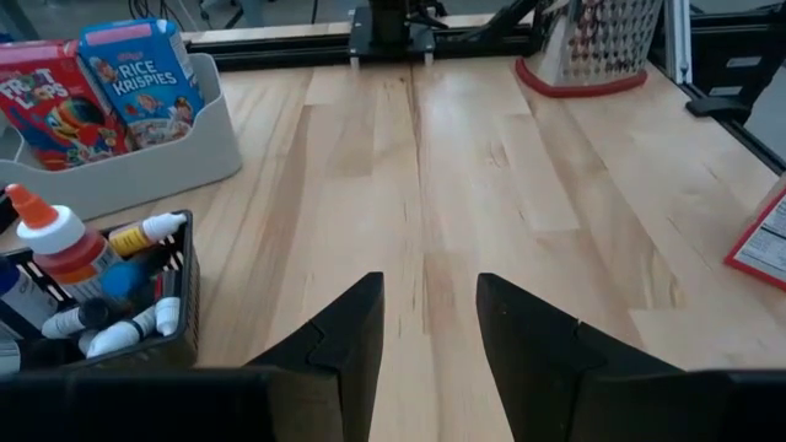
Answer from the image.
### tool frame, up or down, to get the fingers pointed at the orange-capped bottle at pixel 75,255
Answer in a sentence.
To aim directly at the orange-capped bottle at pixel 75,255, the end effector must shift, in its own frame, down.

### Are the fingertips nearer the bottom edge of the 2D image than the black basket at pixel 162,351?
No.

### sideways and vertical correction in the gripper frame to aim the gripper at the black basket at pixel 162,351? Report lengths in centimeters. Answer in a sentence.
In the end effector's frame, pointing the fingers straight at the black basket at pixel 162,351 calls for a shift of 14.6 centimeters to the left and 9.2 centimeters down.

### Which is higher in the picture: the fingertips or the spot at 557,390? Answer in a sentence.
The fingertips are higher in the picture.

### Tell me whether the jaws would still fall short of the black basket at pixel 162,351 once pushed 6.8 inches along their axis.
no

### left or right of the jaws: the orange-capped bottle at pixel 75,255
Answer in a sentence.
The lateral correction needed for the orange-capped bottle at pixel 75,255 is to the left.

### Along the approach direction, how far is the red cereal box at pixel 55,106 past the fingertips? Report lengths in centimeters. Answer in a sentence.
Moving straight along its axis, the tool tip reaches the level of the red cereal box at pixel 55,106 after 26.7 centimeters.

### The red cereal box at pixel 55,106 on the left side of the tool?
yes

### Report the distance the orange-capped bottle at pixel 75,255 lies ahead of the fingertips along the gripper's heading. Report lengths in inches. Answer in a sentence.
The forward offset of the orange-capped bottle at pixel 75,255 from the gripper's fingertips along the approach axis is 4.5 inches.

